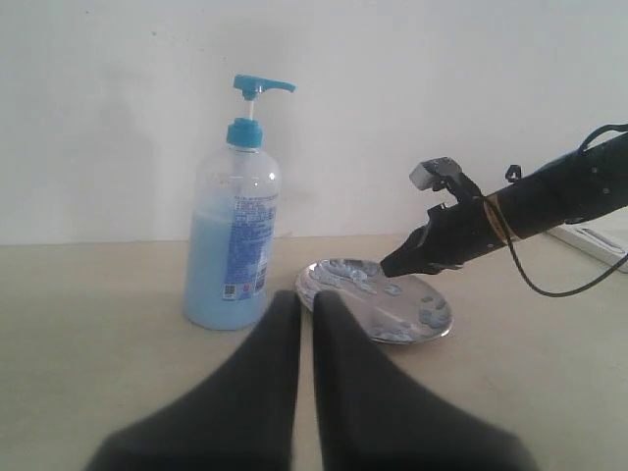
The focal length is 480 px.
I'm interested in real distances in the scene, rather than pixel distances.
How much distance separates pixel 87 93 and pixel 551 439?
0.632 metres

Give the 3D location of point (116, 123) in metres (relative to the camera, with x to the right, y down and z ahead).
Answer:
(-0.251, -0.117, 0.624)

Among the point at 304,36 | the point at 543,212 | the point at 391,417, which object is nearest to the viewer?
the point at 391,417

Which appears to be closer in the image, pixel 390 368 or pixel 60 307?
pixel 390 368

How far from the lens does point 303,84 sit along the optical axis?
2.315ft

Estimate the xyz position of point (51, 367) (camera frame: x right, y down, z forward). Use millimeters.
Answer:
(-233, 137, 437)

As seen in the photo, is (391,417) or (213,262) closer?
(391,417)

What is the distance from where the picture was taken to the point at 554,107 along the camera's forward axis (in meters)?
0.925

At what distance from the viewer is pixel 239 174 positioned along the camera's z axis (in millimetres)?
485

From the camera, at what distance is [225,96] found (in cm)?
66.7

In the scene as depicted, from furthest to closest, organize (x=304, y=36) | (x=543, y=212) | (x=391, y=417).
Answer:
(x=304, y=36) > (x=543, y=212) > (x=391, y=417)

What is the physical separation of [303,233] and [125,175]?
304 millimetres

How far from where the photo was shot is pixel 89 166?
24.93 inches

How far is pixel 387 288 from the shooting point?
2.169ft

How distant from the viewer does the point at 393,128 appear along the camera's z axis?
80.1cm

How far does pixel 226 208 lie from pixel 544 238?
854mm

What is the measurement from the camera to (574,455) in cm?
44.3

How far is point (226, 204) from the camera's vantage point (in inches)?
19.08

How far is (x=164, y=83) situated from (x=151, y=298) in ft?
0.900

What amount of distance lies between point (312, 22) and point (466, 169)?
0.416 m

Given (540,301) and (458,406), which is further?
(540,301)

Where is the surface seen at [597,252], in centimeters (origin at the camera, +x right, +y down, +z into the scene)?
(59.5, 8.1, 101.9)

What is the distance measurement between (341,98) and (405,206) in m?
0.258
